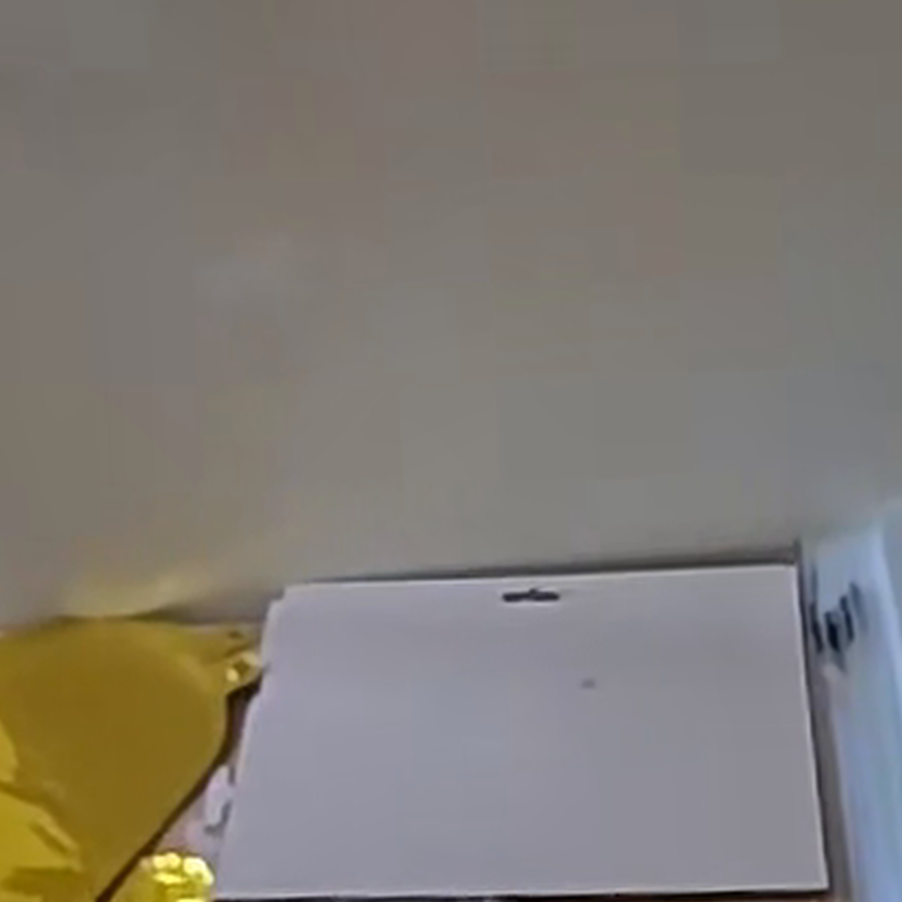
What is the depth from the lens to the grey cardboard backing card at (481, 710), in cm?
65.2
